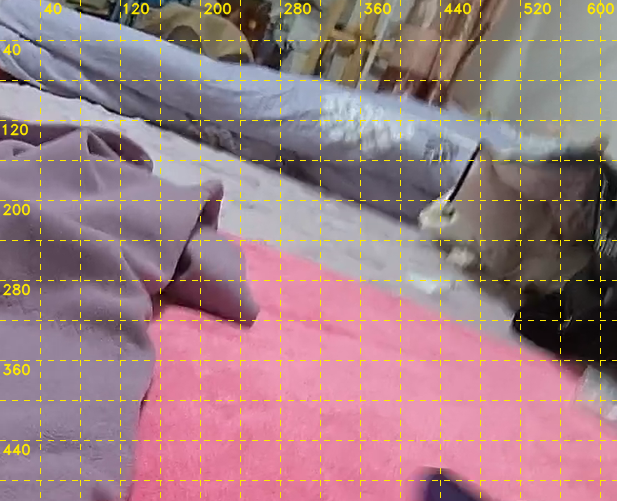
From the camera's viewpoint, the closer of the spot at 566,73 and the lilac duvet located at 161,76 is the lilac duvet located at 161,76.
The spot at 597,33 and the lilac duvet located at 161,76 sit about 1.76 m from each other.
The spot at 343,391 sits 0.30 m from the camera.
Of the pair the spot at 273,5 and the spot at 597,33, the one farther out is the spot at 273,5.
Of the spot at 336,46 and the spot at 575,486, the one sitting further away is the spot at 336,46.
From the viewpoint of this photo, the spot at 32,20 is 0.96 m away.
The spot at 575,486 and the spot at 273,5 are 2.61 m apart.
